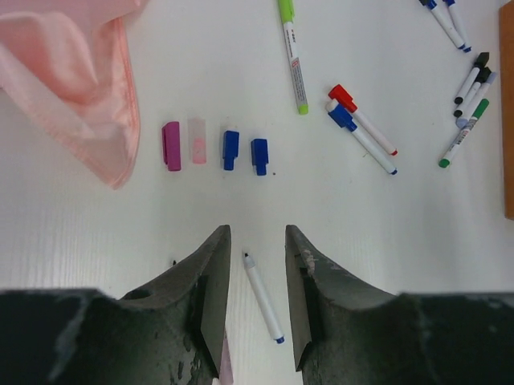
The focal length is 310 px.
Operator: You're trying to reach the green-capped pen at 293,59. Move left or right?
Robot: right
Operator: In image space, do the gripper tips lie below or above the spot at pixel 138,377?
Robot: Above
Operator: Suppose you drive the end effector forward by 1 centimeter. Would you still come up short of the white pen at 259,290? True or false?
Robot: True
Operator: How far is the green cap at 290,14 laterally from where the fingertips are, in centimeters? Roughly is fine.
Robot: 3 to the right
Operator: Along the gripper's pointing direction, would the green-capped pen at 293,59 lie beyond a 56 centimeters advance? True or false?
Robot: False
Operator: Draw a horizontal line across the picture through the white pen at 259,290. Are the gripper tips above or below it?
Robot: Above
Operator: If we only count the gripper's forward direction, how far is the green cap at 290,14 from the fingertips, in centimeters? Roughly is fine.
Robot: 28
